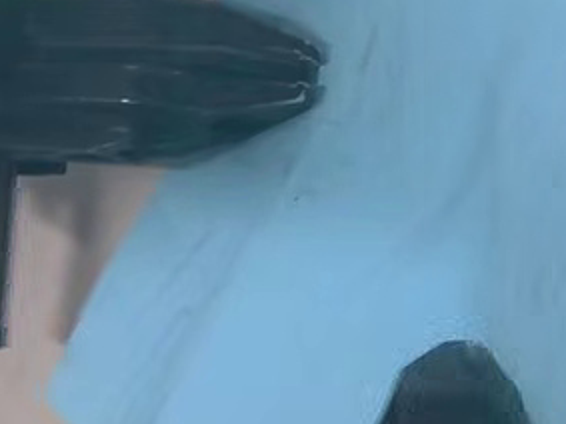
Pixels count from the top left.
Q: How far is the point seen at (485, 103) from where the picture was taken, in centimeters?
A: Its depth is about 11.5 cm.
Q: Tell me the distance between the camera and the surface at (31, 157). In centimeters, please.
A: About 15.5 cm.
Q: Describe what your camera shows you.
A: A light blue, smooth-looking sheet or cloth fills most of the view, with faint creases or streaks on it. A pinkish-beige surface shows at the lower left. Dark gripper fingers reach in from the upper left and the bottom right.
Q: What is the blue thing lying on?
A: It seems to be lying on a pinkish-beige surface.
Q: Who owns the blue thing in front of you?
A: I can't tell from the photo.
